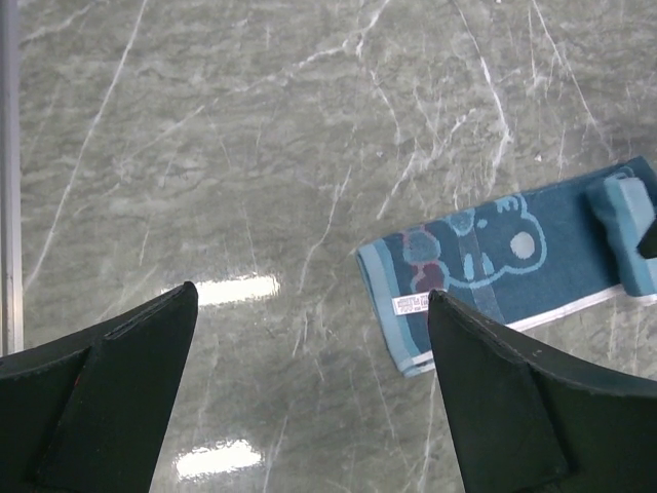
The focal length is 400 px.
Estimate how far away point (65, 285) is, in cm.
33.1
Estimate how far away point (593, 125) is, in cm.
45.0
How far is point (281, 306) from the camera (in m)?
0.357
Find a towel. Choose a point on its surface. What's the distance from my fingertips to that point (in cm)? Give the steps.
Where the fingertips would meet: pixel (311, 297), depth ≈ 14.9 cm
Towel: pixel (528, 257), depth ≈ 39.7 cm
Forward = object depth − fingertip depth = 39.7 − 14.9 = 24.8 cm
Right of the fingertips ≈ 20.6 cm
Down from the fingertips ≈ -1.0 cm
Straight-line distance = √(forward² + right² + down²) = √(24.8² + 20.6² + (-1.0)²) = 32.3 cm
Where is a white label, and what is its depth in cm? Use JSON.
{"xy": [414, 303], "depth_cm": 36.0}
